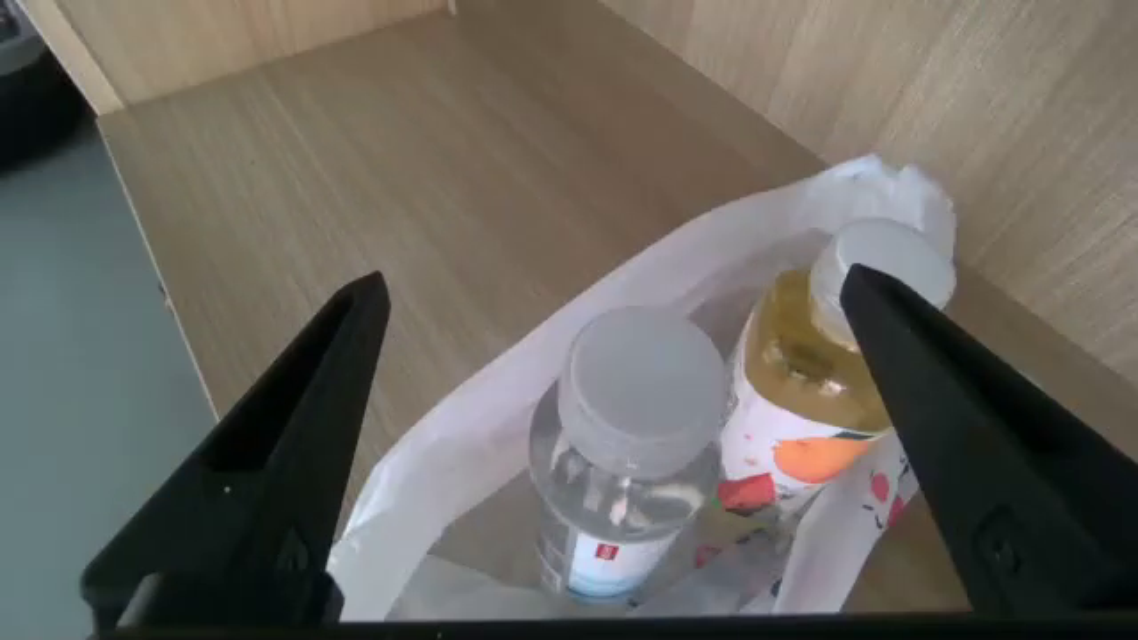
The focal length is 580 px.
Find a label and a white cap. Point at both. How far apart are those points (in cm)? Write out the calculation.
Label: at (610, 566), depth ≈ 18.5 cm
White cap: at (642, 383), depth ≈ 13.4 cm
Gap across the image ≈ 6.5 cm
Depth gap = 18.5 − 13.4 = 5.1 cm
Total distance = √(gap across the image² + depth gap²) = √(6.5² + 5.1²) = 8.3 cm
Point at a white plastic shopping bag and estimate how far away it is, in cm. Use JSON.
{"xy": [705, 272], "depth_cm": 30.6}
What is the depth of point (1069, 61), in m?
0.307
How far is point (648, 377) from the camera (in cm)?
13.5
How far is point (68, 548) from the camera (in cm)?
94.0
